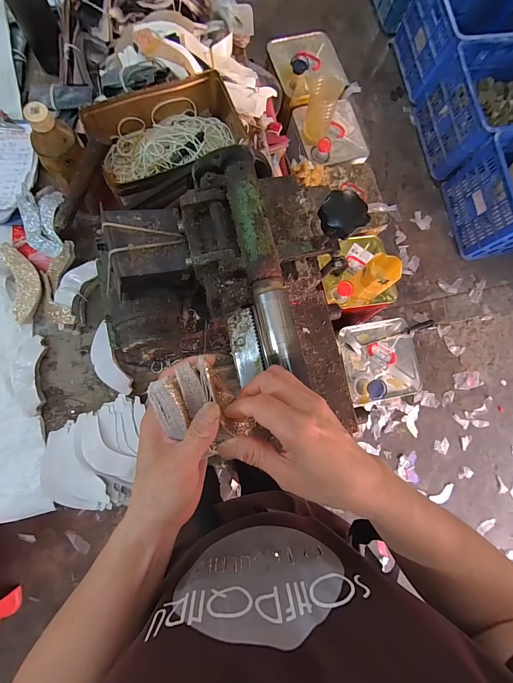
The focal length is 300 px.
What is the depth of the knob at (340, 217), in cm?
27.4
